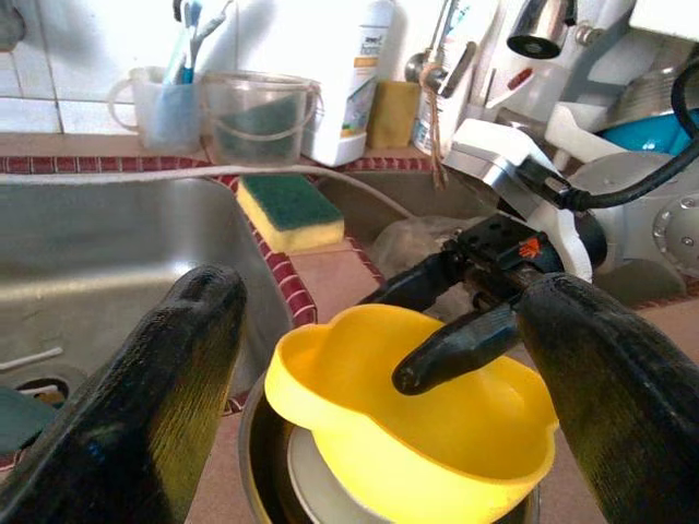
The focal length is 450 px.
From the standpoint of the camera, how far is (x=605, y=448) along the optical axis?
7.2cm

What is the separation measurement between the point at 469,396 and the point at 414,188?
444 millimetres

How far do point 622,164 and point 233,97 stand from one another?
1.157 feet

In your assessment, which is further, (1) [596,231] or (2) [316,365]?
(1) [596,231]

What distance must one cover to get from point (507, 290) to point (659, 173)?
84 mm

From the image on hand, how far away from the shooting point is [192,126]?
1.600ft

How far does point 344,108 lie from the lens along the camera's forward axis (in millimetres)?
509

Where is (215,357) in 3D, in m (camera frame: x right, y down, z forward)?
(-0.025, 0.018, 0.082)

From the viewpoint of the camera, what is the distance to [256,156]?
1.557 feet

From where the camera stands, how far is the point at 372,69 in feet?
1.68

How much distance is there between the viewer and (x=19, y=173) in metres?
0.42

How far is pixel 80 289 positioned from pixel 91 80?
0.23 m

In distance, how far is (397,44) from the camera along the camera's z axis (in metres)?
0.60

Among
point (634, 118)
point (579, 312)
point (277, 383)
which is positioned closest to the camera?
point (579, 312)

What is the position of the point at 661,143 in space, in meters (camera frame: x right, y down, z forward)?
(0.451, -0.169, 0.627)

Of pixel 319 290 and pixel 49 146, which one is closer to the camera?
pixel 319 290

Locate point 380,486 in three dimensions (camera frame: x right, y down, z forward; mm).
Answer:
(12, 87, 168)

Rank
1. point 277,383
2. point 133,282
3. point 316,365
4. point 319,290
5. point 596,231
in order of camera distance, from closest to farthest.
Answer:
point 277,383 → point 316,365 → point 596,231 → point 319,290 → point 133,282

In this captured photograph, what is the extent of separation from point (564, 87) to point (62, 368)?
2.540 ft

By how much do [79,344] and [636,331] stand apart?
506 millimetres

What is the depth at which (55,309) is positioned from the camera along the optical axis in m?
0.47

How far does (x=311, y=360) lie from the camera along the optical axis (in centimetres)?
19.4

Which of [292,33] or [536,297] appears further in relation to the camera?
[292,33]
